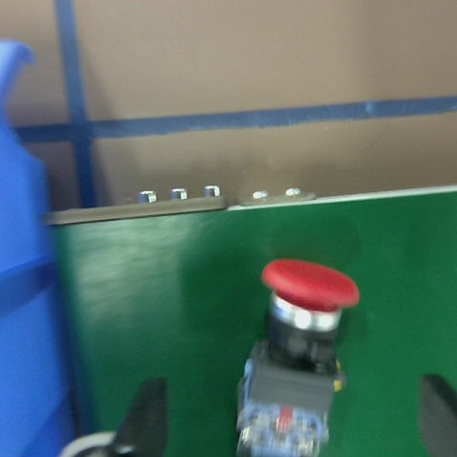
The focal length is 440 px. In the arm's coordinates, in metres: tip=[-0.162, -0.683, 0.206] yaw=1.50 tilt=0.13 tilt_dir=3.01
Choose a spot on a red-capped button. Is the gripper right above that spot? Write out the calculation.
Red-capped button: pixel (311, 286)
Spot straight below the gripper: (282, 358)
Offset right in the image: about 0.014 m
Offset up in the image: about 0.033 m
Image right, in the arm's axes = (cos(yaw), sin(yaw)) = (cos(1.50), sin(1.50)) = (0.071, 0.997)
Image up, in the arm's axes = (-sin(yaw), cos(yaw)) = (-0.997, 0.071)
Move = offset right * image right + offset up * image up = 0.014 * (0.071, 0.997) + 0.033 * (-0.997, 0.071) = (-0.032, 0.016) m
New position = tip + move = (-0.162, -0.683) + (-0.032, 0.016) = (-0.194, -0.667) m
Distance to move = sqrt((-0.032)^2 + 0.016^2) = 0.036 m
Lined up (within 0.02 m)? 0.036 >= 0.02, so no
